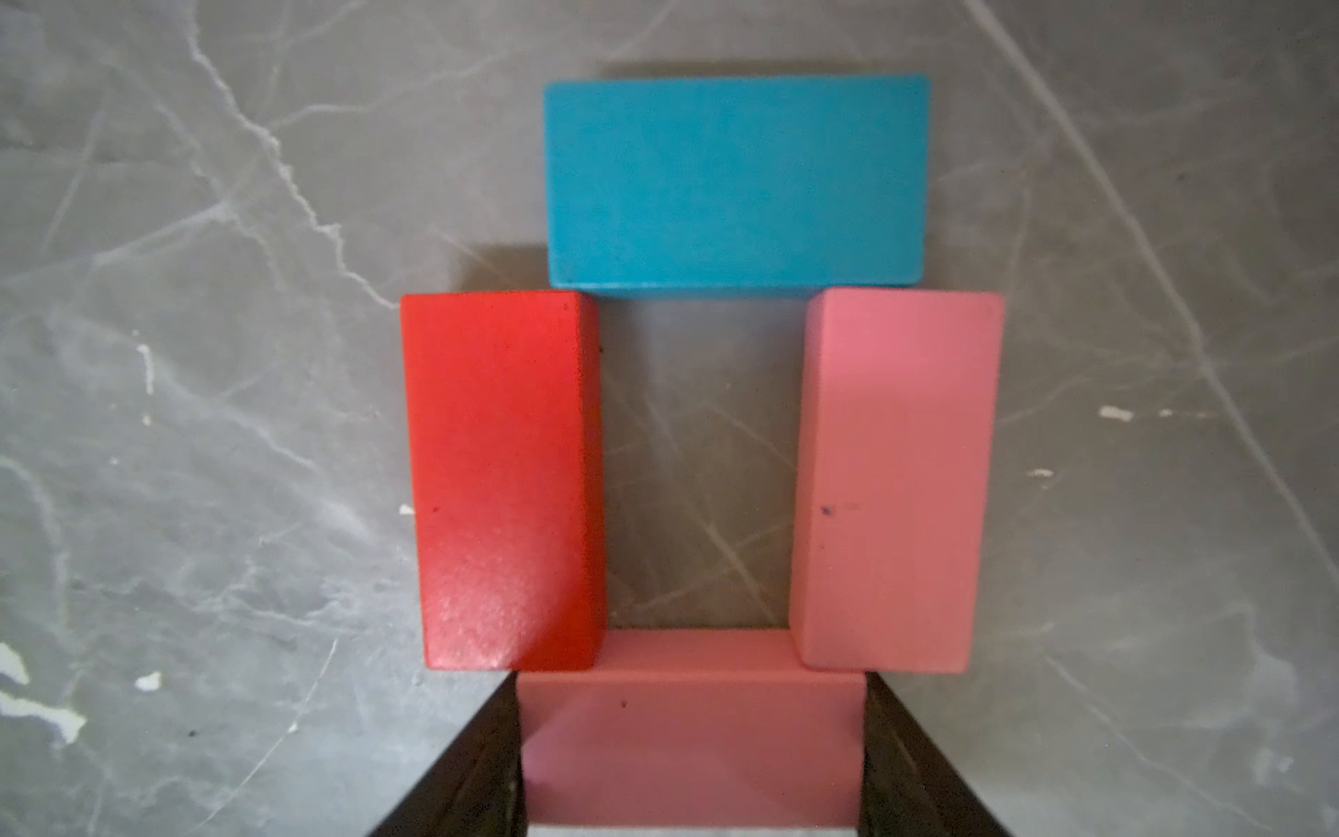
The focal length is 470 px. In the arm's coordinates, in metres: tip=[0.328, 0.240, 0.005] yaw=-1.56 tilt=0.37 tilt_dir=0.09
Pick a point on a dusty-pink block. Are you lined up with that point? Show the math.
Dusty-pink block: pixel (687, 732)
Where the gripper would land: (686, 689)
Gap right in the picture ~ 0.000 m
Gap up in the picture ~ 0.003 m
Picture right, in the arm's axes = (cos(yaw), sin(yaw)) = (cos(-1.56), sin(-1.56)) = (0.011, -1.000)
Picture up, in the arm's axes = (-sin(yaw), cos(yaw)) = (1.000, 0.011)
Move = gap right * picture right + gap up * picture up = 0.000 * (0.011, -1.000) + 0.003 * (1.000, 0.011) = (0.003, 0.000) m
Goal = tip + move = (0.328, 0.240) + (0.003, 0.000) = (0.331, 0.240) m
Distance to move = sqrt(0.003**2 + 0.000**2) = 0.003 m
Lined up (within 0.02 m)? 0.003 < 0.02, so yes
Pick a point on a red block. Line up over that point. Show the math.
Red block: pixel (504, 478)
Where the gripper would land: (686, 689)
Gap right in the picture ~ -0.030 m
Gap up in the picture ~ 0.043 m
Picture right, in the arm's axes = (cos(yaw), sin(yaw)) = (cos(-1.56), sin(-1.56)) = (0.011, -1.000)
Picture up, in the arm's axes = (-sin(yaw), cos(yaw)) = (1.000, 0.011)
Move = gap right * picture right + gap up * picture up = -0.030 * (0.011, -1.000) + 0.043 * (1.000, 0.011) = (0.043, 0.030) m
Goal = tip + move = (0.328, 0.240) + (0.043, 0.030) = (0.371, 0.270) m
Distance to move = sqrt(0.043**2 + 0.030**2) = 0.052 m
Already lined up (within 0.02 m)? 0.052 >= 0.02, so no
